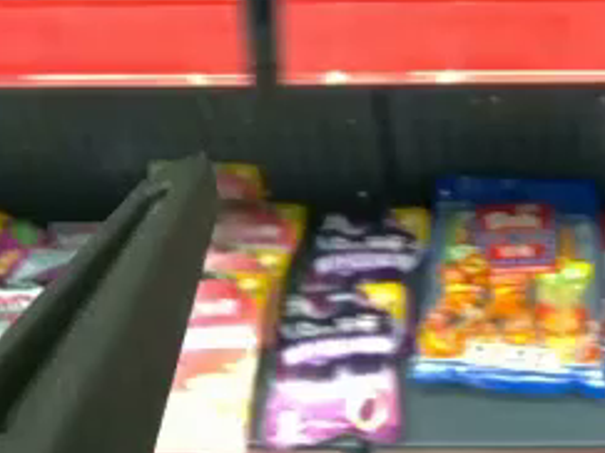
**Question:** What depth does the camera see the point at (x=524, y=170) at, in cm?
**Answer:** 79.4 cm.

**Question:** How far into the scene is the point at (x=260, y=379), counting from the camera, in cm?
**Answer:** 71.1 cm.

**Question:** Seen from the camera, which is farther off, the point at (x=33, y=205) or the point at (x=382, y=359)?
**Answer:** The point at (x=33, y=205).

**Question:** how far is the point at (x=128, y=1) from the point at (x=260, y=379) in real life
Answer in cm.
**Answer:** 39.8 cm.

**Question:** I want to know how far the point at (x=128, y=1) is from the camera. Answer in cm.
**Answer:** 38.9 cm.

**Question:** What is the range offset of the point at (x=90, y=187) behind the point at (x=529, y=18), in cm?
**Answer:** 57.0 cm.

**Question:** If you measured straight from the point at (x=33, y=205) to the point at (x=382, y=359) with a ruler, what would you get, in cm?
**Answer:** 44.9 cm.

**Question:** Based on this photo, what's the distance between the point at (x=529, y=18) and the point at (x=90, y=187), in cm?
**Answer:** 65.1 cm.

